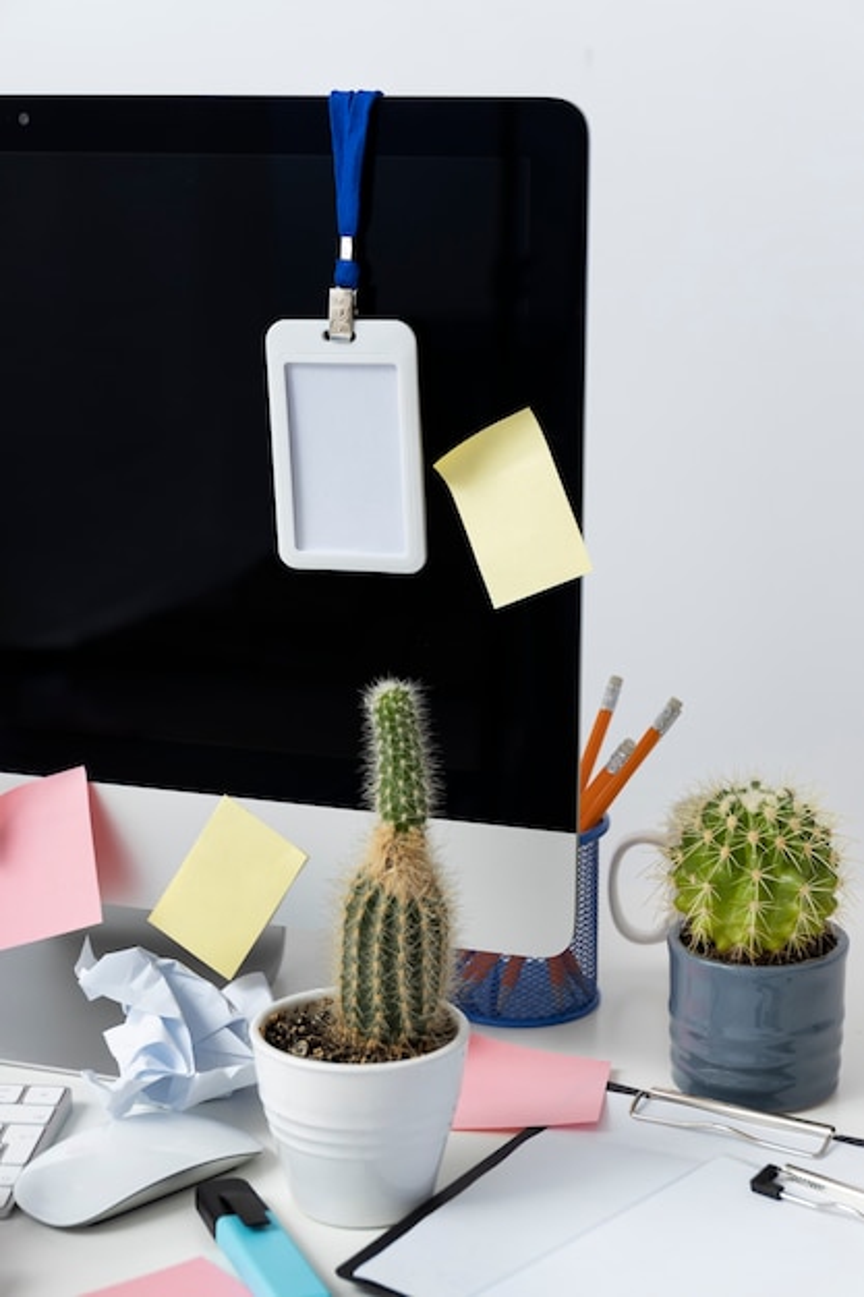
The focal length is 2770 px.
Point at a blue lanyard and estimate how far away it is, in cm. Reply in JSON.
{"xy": [349, 173], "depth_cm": 118.8}
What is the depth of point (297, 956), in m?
1.386
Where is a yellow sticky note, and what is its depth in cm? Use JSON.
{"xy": [514, 510], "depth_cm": 119.3}
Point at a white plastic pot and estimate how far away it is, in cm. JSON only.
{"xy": [359, 1123], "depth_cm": 109.9}
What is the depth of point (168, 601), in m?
1.263
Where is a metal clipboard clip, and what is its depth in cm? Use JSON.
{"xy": [736, 1121], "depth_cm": 118.4}
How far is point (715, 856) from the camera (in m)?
1.203
